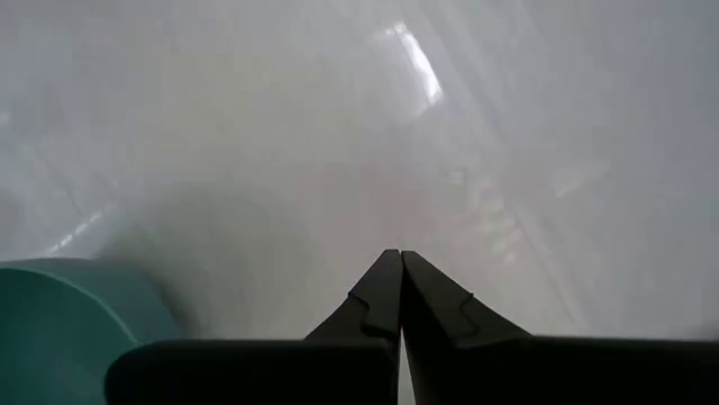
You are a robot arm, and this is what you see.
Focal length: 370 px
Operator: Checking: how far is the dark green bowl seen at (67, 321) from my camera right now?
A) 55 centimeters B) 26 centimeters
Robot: B
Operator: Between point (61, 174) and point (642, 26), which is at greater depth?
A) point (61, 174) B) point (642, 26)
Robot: A
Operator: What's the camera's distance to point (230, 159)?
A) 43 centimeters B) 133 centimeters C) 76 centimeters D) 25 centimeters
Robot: D
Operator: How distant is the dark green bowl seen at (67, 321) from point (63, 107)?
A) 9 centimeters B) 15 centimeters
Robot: B
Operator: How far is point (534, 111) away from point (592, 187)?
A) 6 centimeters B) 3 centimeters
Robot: A
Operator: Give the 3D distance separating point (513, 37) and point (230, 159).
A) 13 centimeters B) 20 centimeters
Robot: B
